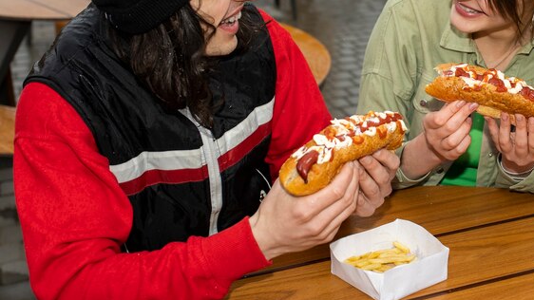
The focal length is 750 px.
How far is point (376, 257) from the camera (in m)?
2.04
